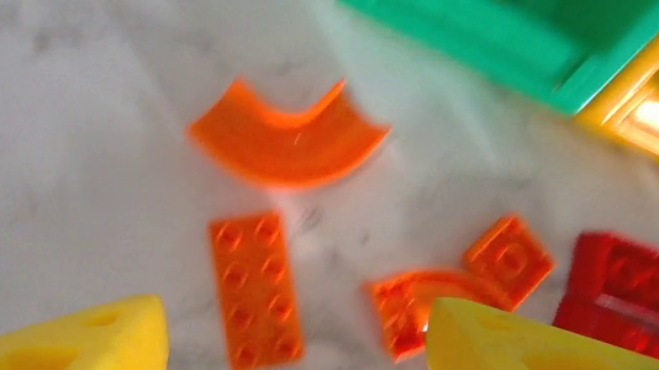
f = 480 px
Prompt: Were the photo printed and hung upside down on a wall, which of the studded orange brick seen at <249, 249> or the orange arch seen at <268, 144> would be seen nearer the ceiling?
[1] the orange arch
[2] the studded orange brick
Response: 2

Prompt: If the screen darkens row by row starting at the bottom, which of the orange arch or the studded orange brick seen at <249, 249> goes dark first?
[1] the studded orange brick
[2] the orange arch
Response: 1

